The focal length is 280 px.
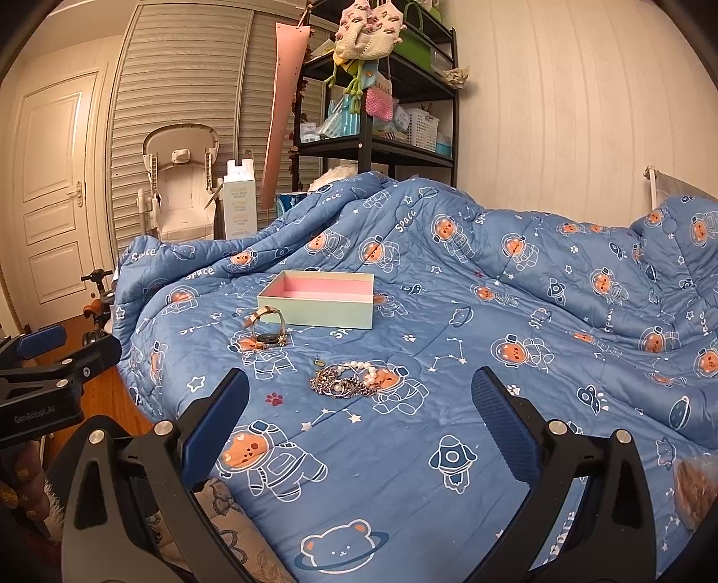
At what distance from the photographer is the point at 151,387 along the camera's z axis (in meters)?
0.36

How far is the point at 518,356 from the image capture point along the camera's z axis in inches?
14.96

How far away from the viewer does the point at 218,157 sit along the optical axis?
1480mm

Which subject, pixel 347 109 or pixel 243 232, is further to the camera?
pixel 347 109

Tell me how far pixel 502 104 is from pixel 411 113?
0.56 meters

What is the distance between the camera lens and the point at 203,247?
1.940 feet

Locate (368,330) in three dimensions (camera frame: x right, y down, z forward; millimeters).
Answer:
(17, 69, 458)

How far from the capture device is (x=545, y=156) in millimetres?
1066

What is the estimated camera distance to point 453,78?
3.715 ft

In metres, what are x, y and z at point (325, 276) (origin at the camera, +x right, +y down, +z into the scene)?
(-0.071, -0.029, 0.586)

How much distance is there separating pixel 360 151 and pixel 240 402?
1.02m

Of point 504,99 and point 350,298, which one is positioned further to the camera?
point 504,99

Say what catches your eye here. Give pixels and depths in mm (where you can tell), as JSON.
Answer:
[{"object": "shallow mint-green box", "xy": [320, 300]}, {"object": "quilt", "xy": [515, 323], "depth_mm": 447}, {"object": "watch", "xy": [267, 329], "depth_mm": 444}, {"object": "pearl bracelet", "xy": [347, 380]}]

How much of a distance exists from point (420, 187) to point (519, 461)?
727mm

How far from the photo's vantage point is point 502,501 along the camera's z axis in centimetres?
16.5

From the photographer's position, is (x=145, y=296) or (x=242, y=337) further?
(x=145, y=296)

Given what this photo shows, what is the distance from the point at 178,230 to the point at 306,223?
38.70 inches

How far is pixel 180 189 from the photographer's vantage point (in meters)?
1.32
